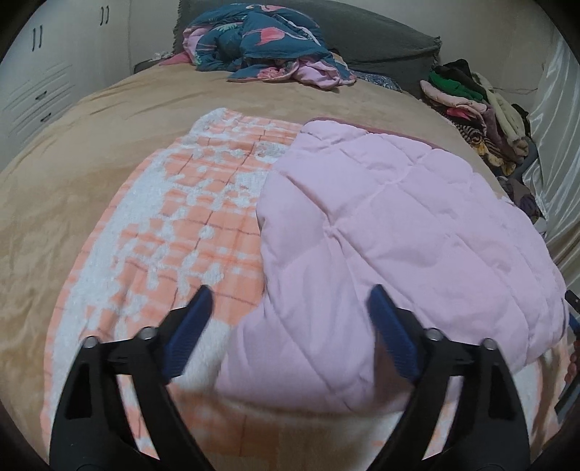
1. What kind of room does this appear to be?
A bedroom
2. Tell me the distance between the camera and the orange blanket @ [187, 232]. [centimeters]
About 22.0 cm
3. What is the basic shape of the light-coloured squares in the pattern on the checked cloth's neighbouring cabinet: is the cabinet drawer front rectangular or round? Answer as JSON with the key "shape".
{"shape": "rectangular"}
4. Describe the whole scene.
A pale pink padded item lies on a checked cloth spread over a bed with a tan cover. Behind it are a bundled blue and pink cloth and a pile of folded clothes, with white cabinets to the left. Black gripper fingers reach in from the bottom of the view.
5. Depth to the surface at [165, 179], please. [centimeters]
About 26.7 cm
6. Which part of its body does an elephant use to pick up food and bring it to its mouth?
An elephant uses its trunk to pick up food.
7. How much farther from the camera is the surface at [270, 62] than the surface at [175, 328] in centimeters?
About 63.9 cm
